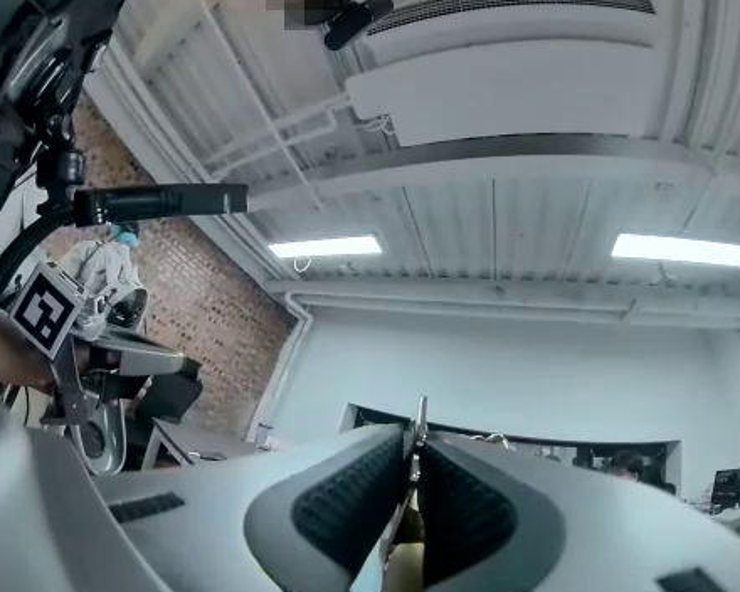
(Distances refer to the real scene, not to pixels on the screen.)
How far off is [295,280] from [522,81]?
2941 millimetres

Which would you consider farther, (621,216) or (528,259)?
(528,259)

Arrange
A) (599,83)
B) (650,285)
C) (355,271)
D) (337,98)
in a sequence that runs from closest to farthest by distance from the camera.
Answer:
(599,83)
(337,98)
(650,285)
(355,271)

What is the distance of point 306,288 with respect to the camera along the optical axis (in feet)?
9.891

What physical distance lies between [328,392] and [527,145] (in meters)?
3.023

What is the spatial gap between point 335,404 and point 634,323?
10.313 feet

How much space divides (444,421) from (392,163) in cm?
231.6

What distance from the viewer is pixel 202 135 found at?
2063mm

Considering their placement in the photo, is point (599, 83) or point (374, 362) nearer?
point (599, 83)

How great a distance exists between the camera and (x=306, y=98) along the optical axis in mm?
1539

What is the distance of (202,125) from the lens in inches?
77.08

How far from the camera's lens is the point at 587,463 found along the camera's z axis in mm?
1563

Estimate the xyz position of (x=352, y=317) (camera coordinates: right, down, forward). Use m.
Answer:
(-0.238, 0.280, 3.409)

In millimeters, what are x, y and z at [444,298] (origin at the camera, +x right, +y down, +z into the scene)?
(675, 24, 2229)

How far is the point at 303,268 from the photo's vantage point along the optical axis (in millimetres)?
3392

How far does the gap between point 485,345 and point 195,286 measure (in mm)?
3126

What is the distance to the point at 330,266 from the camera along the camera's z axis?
10.638 feet

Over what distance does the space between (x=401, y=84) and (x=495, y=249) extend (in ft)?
5.471

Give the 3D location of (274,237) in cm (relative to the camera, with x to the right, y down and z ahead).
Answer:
(-123.5, -73.8, 322.1)

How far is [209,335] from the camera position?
8.679 feet

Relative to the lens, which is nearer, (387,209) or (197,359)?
(387,209)

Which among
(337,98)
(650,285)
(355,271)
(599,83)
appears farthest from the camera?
(355,271)

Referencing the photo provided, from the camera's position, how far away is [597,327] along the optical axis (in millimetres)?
2028
